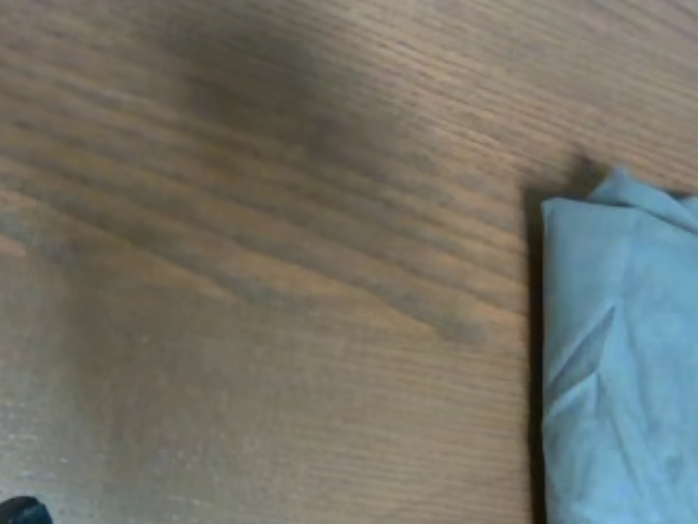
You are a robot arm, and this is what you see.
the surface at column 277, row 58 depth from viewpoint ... 30 centimetres
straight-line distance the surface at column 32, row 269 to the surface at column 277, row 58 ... 13 centimetres
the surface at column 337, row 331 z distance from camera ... 28 centimetres
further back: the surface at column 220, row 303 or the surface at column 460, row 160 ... the surface at column 460, row 160
